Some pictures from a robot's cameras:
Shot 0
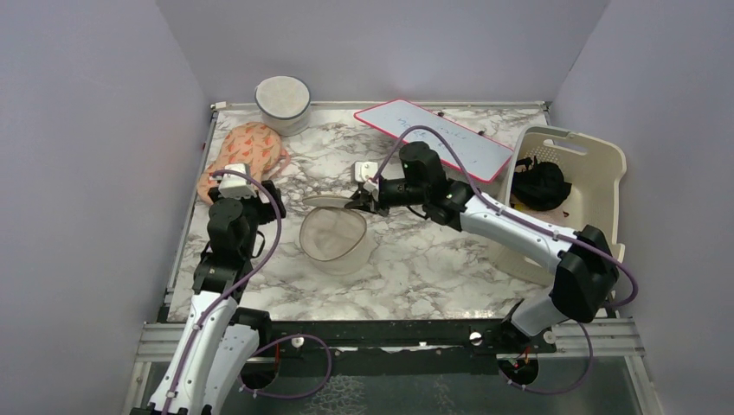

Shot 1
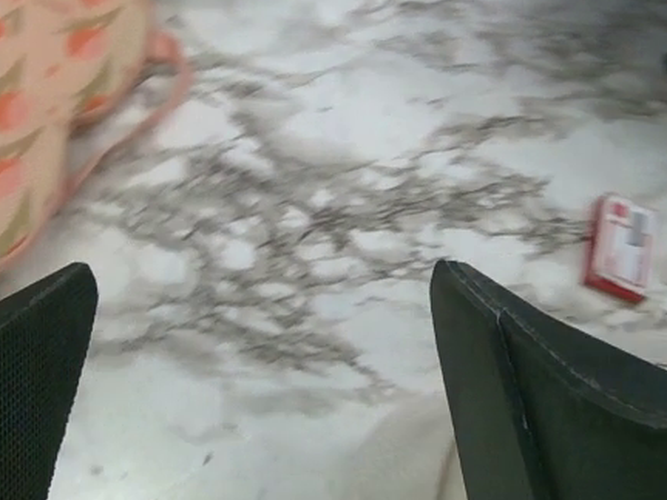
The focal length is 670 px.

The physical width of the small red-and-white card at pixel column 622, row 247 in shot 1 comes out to 4 centimetres.
